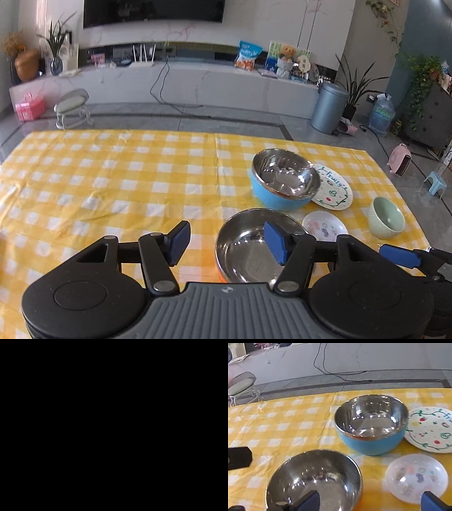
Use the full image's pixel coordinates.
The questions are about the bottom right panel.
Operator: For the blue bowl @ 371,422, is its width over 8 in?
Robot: nope
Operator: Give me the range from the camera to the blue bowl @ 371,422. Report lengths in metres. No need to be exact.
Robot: approximately 0.38 m
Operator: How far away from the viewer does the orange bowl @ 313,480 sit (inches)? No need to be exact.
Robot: approximately 11 in
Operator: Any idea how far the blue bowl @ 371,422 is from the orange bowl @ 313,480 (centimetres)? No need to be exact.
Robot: approximately 16 cm
